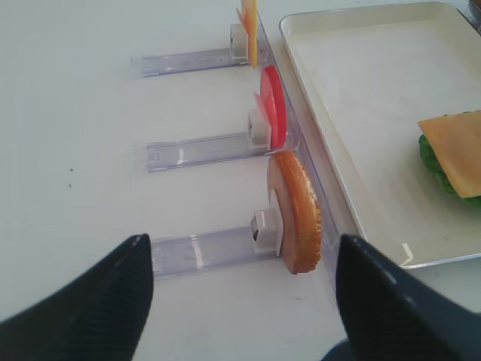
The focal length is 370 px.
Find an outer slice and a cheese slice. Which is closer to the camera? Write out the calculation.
Outer slice: at (288, 180), depth ≈ 26.2 cm
Cheese slice: at (453, 135), depth ≈ 34.9 cm
Compare the depths: 26.2 < 34.9
Answer: outer slice
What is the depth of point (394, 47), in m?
0.50
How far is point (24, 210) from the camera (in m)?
0.35
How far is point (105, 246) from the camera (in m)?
0.33
